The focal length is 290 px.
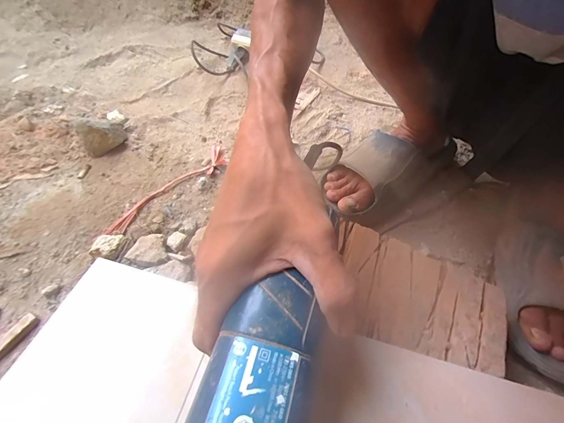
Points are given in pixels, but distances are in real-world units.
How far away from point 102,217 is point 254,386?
0.388 metres

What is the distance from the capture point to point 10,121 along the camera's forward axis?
0.575 meters

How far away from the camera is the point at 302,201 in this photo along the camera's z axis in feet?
0.559

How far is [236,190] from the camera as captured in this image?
0.178 metres

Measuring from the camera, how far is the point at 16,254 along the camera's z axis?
1.258 feet

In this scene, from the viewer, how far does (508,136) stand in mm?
295

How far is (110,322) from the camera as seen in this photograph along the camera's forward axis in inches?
9.37

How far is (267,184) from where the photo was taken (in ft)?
0.568

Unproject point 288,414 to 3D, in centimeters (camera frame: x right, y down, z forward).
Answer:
(0.3, 9.5, 13.5)

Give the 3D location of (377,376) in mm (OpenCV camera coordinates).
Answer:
(74, 127, 223)

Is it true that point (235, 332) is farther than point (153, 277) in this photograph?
No

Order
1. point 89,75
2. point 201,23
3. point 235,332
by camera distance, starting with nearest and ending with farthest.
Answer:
point 235,332
point 89,75
point 201,23

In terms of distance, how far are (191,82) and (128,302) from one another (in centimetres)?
58.9

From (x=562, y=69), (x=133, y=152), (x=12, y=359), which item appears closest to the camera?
(x=562, y=69)

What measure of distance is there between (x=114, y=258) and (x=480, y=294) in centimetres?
43.0

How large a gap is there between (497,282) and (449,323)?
15.3 centimetres

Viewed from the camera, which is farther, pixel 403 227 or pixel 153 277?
pixel 403 227

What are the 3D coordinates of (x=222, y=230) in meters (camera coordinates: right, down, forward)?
(-0.036, 0.011, 0.172)

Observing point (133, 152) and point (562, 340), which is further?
point (133, 152)

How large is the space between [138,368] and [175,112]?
0.530 metres

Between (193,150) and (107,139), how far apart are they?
147 mm

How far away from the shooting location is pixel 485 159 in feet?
1.033

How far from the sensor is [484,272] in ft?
1.283
